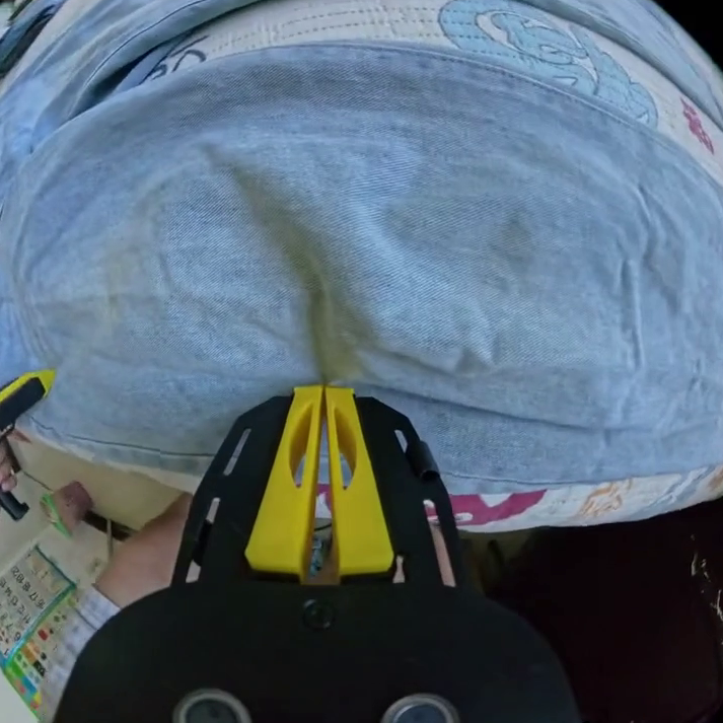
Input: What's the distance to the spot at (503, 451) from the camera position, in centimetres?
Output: Around 15.9 centimetres.
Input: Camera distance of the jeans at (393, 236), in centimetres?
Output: The camera is 12.3 centimetres from the jeans at (393, 236).
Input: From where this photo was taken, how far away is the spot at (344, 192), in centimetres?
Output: Somewhere near 11.6 centimetres.
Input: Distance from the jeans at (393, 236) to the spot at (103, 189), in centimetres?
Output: It's about 20.6 centimetres.
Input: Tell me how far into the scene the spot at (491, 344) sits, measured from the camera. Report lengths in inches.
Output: It's roughly 5.1 inches from the lens.
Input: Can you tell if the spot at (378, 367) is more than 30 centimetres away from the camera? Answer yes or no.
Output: no
